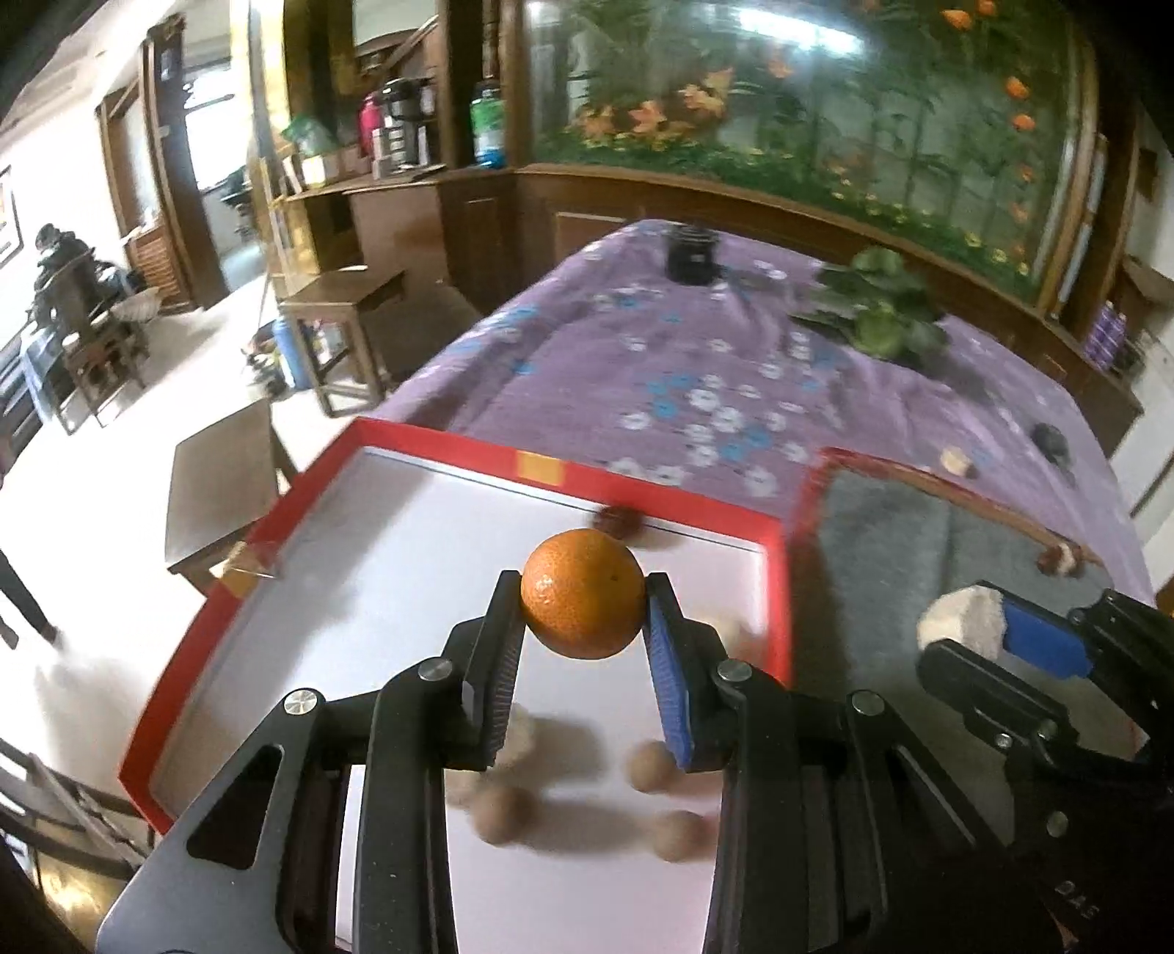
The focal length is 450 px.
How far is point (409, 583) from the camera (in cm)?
20.4
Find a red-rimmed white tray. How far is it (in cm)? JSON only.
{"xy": [393, 538], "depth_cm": 22.1}
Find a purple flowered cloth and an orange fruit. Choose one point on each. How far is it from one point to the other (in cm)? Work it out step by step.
Purple flowered cloth: pixel (621, 369), depth ≈ 35.5 cm
Orange fruit: pixel (580, 581), depth ≈ 10.0 cm
Difference in the image plane ≈ 11.5 cm
Depth difference = 35.5 − 10.0 = 25.5 cm
Total distance = √(difference in the image plane² + depth difference²) = √(11.5² + 25.5²) = 28.0 cm
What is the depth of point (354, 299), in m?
1.09
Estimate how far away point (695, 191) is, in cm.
105.1
